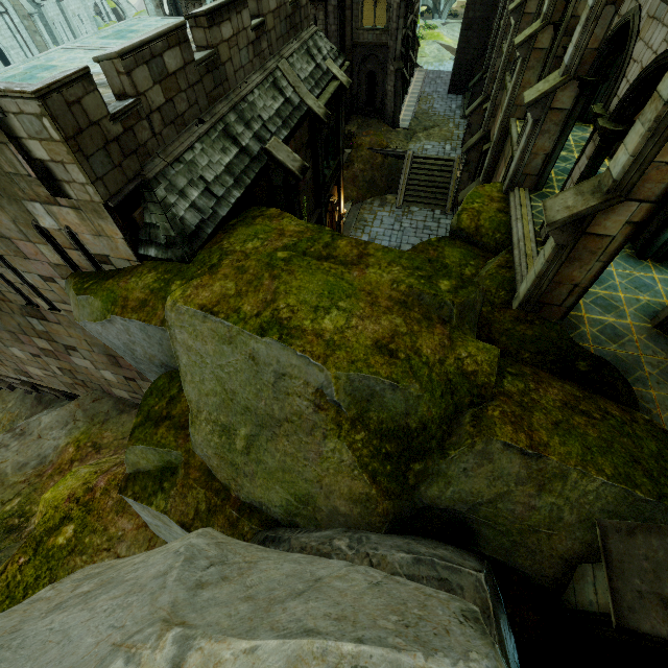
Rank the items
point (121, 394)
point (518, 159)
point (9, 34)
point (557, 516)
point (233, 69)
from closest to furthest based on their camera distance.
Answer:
point (557, 516)
point (233, 69)
point (518, 159)
point (121, 394)
point (9, 34)

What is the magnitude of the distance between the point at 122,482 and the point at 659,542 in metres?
8.46

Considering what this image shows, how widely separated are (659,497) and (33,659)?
19.1 ft

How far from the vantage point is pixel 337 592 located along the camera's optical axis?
2.44 meters

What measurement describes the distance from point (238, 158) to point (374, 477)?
967 centimetres

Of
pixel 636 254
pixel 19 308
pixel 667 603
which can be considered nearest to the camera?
pixel 667 603

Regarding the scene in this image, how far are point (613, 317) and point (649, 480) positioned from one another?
571 cm

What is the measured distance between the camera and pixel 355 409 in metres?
4.75

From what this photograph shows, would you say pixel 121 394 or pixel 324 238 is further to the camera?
pixel 121 394

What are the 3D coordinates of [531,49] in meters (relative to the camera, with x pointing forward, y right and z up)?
(13.19, 7.81, 11.23)

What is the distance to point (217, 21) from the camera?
925 cm

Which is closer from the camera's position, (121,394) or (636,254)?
(636,254)

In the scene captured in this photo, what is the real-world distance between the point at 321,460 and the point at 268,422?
3.45 feet

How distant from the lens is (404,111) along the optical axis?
31641 millimetres

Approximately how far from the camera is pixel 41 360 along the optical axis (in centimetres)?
1541

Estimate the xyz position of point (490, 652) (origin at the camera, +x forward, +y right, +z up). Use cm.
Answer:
(190, 89, -181)

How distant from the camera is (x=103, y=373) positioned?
14.5 metres

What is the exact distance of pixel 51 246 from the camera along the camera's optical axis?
871 centimetres

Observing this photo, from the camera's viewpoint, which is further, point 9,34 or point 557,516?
point 9,34

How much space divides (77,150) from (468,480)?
28.5 feet

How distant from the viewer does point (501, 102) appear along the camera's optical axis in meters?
19.0

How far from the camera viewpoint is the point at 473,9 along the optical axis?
29406 mm

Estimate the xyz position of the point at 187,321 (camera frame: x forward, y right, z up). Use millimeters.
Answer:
(5480, -2406, 197)
